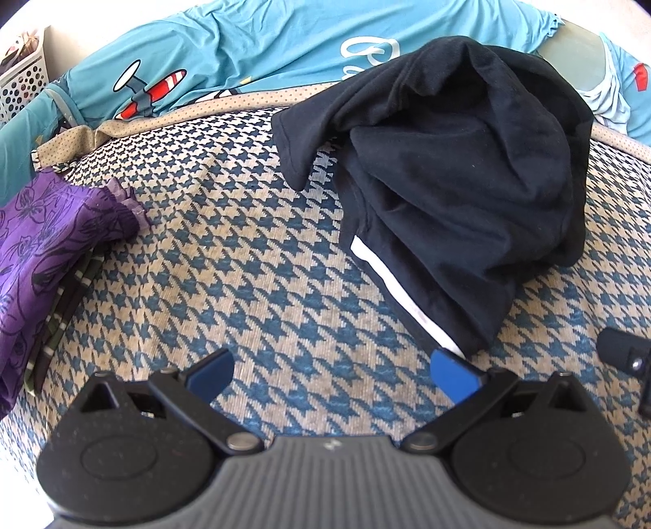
I'm trying to tell which is farther from the camera, the turquoise sheet @ 253,53 or the black garment @ 460,192. -> The turquoise sheet
I'm trying to tell which is farther from the camera, the surface at 434,47 or the surface at 92,395. -> The surface at 434,47
I'm trying to tell which is farther from the camera, the surface at 495,100 or the surface at 447,286. -> The surface at 447,286
I'm trying to tell which is farther from the camera, the surface at 443,38 or the surface at 557,276. -> The surface at 557,276
Camera-to-surface at 252,42 range in cm? -> 31.0 cm
In the actual world, the turquoise sheet @ 253,53 is how far from the surface at 252,42 in cm? -> 1.7 cm
